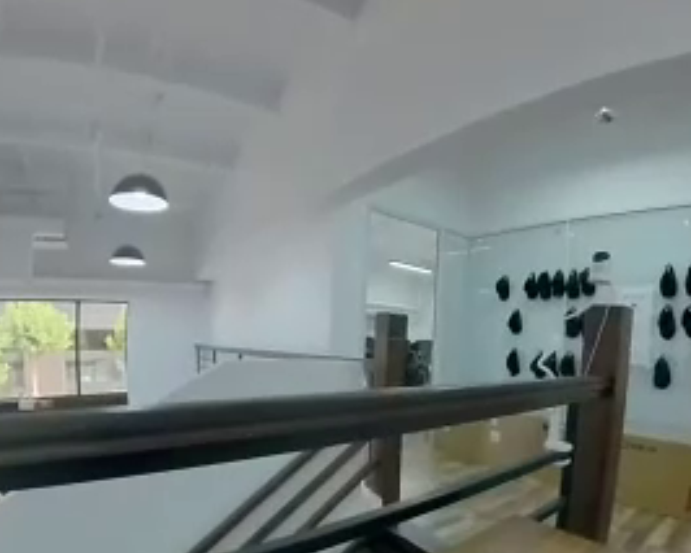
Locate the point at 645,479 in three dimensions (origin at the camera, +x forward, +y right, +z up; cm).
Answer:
(187.0, 199.1, -130.0)

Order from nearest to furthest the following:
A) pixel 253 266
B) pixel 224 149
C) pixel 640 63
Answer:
pixel 640 63 → pixel 253 266 → pixel 224 149

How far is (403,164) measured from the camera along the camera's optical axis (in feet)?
7.858

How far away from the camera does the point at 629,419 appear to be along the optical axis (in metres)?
2.432

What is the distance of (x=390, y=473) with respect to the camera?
2.186 meters

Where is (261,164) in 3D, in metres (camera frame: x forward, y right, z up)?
(4.448, -0.911, 1.197)

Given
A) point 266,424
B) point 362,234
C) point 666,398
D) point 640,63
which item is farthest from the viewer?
point 362,234

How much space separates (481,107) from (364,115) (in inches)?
42.19

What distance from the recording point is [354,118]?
282.9 centimetres

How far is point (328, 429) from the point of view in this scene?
1.813ft

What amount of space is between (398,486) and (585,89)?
2.325 metres

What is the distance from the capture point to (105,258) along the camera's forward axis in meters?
5.981

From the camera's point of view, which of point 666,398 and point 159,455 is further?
point 666,398

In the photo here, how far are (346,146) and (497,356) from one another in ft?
7.969

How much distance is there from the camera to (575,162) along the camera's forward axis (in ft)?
10.832

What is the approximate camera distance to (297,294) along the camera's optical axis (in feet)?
12.301

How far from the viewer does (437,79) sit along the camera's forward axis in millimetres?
2105

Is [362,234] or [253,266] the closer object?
[362,234]

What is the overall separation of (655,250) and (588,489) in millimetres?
2416

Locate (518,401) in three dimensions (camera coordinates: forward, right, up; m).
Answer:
(0.805, 0.391, -0.278)

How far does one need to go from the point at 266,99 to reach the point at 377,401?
4.296 meters

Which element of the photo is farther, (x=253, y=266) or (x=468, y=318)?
(x=253, y=266)

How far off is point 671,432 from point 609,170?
2315 mm
